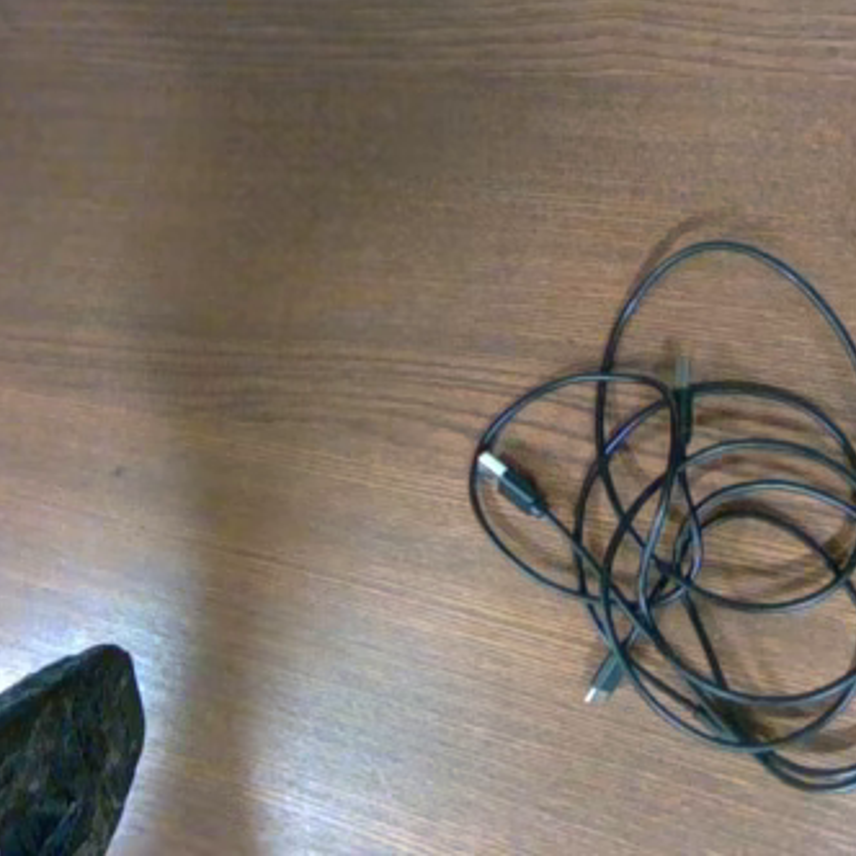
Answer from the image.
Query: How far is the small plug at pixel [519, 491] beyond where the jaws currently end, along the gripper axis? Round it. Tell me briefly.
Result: Close to 22 cm.
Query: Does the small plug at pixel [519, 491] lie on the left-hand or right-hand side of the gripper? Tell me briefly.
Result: Confirmed: left.
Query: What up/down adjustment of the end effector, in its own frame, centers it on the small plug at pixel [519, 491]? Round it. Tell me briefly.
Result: Go 11 cm down.
